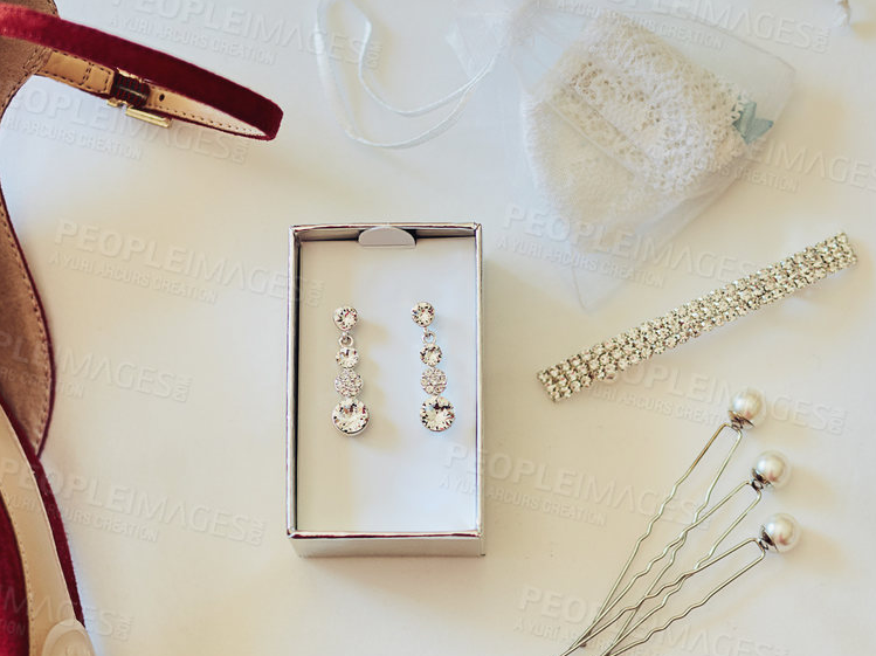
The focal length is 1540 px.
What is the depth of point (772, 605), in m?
0.368
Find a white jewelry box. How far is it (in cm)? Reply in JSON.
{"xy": [392, 443], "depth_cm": 35.8}
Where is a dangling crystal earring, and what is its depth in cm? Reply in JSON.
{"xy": [432, 374], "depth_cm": 36.1}
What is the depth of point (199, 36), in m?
0.400
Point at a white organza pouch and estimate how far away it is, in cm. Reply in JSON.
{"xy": [595, 80], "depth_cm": 38.8}
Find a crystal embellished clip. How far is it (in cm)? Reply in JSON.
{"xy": [697, 315], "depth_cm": 38.0}
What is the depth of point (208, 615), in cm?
36.7
